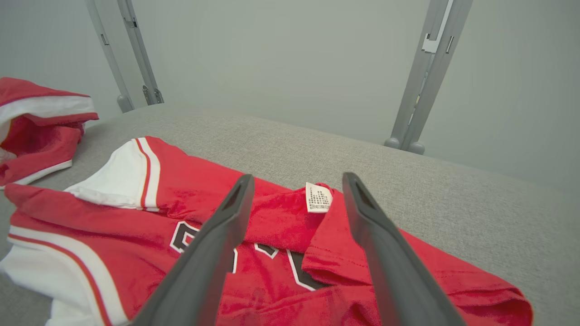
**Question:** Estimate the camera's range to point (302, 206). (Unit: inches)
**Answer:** Maybe 8.0 inches.

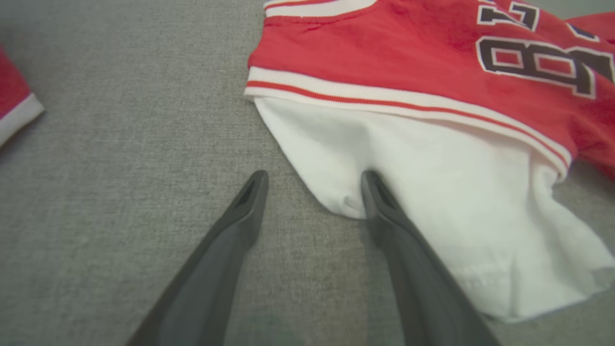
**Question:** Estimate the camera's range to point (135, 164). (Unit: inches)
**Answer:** Maybe 3.9 inches.

